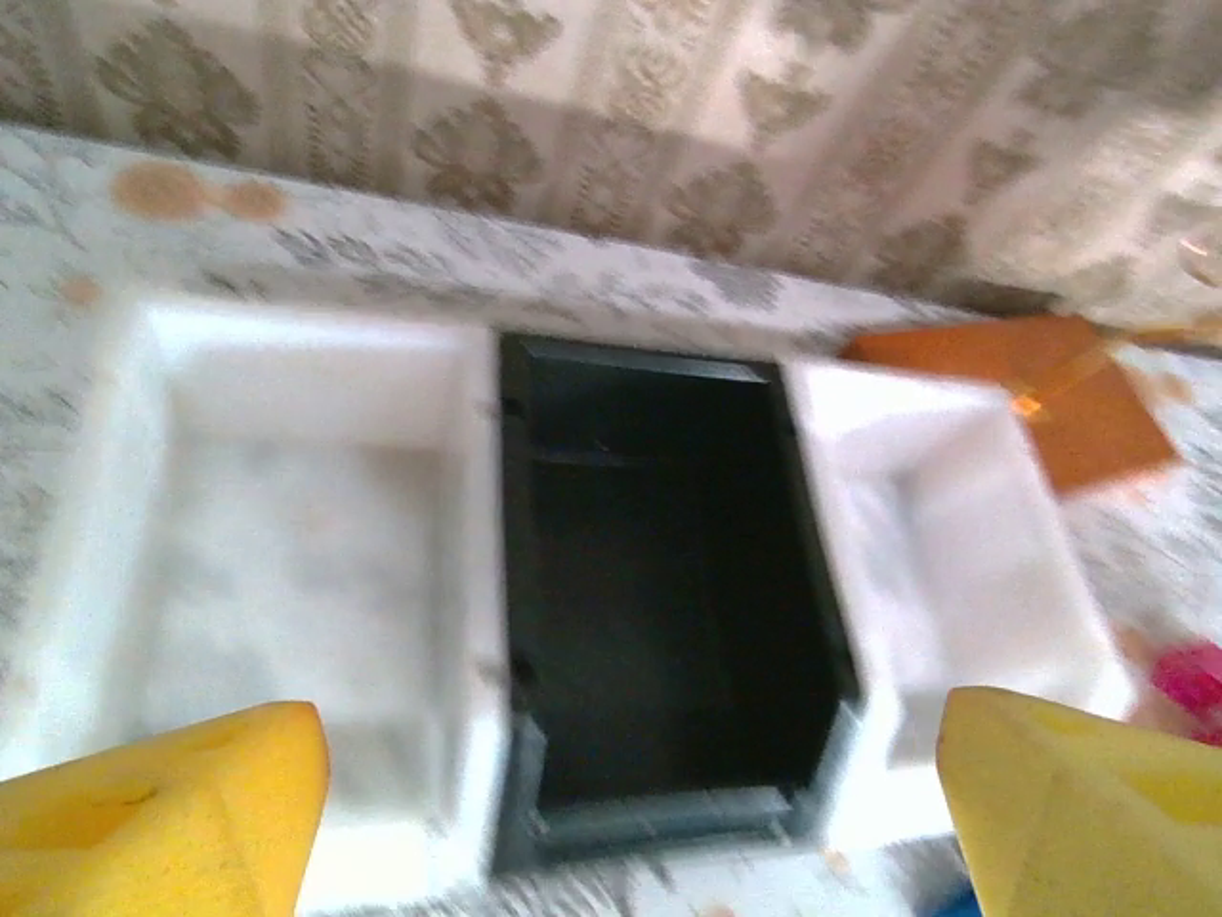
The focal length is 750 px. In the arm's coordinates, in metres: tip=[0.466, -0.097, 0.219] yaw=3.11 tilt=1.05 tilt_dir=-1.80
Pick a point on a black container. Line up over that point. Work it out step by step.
Black container: pixel (684, 682)
Where the gripper would land: (461, 842)
Error right in the picture ≈ 0.091 m
Error up in the picture ≈ 0.065 m
Picture right, in the arm's axes = (cos(yaw), sin(yaw)) = (cos(3.11), sin(3.11)) = (-1.000, 0.032)
Picture up, in the arm's axes = (-sin(yaw), cos(yaw)) = (-0.032, -1.000)
Move = error right * picture right + error up * picture up = 0.091 * (-1.000, 0.032) + 0.065 * (-0.032, -1.000) = (-0.093, -0.062) m
New position = tip + move = (0.466, -0.097) + (-0.093, -0.062) = (0.373, -0.159) m
Length of the move = sqrt((-0.093)^2 + (-0.062)^2) = 0.112 m
Lined up before the move (within 0.02 m)? 0.112 >= 0.02, so no
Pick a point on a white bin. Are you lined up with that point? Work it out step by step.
White bin: pixel (277, 530)
Where the gripper would land: (461, 842)
Error right in the picture ≈ -0.078 m
Error up in the picture ≈ 0.110 m
Picture right, in the arm's axes = (cos(yaw), sin(yaw)) = (cos(3.11), sin(3.11)) = (-1.000, 0.032)
Picture up, in the arm's axes = (-sin(yaw), cos(yaw)) = (-0.032, -1.000)
Move = error right * picture right + error up * picture up = -0.078 * (-1.000, 0.032) + 0.110 * (-0.032, -1.000) = (0.074, -0.112) m
New position = tip + move = (0.466, -0.097) + (0.074, -0.112) = (0.540, -0.209) m
Length of the move = sqrt(0.074^2 + (-0.112)^2) = 0.134 m
Lined up (within 0.02 m)? 0.134 >= 0.02, so no
